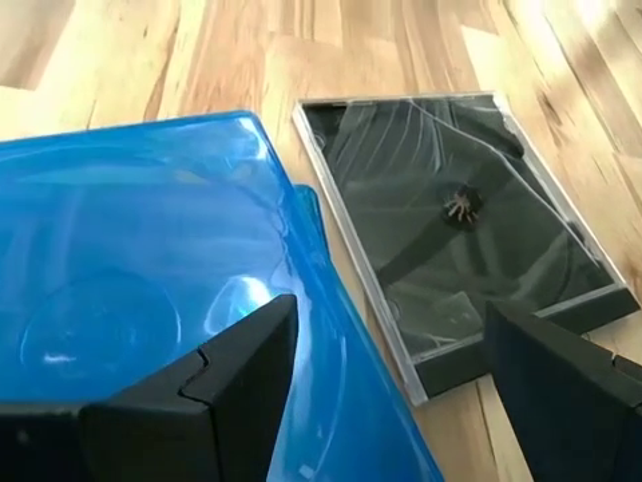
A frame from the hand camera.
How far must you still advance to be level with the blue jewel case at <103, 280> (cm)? 2.8 centimeters.
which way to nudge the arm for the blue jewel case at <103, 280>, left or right left
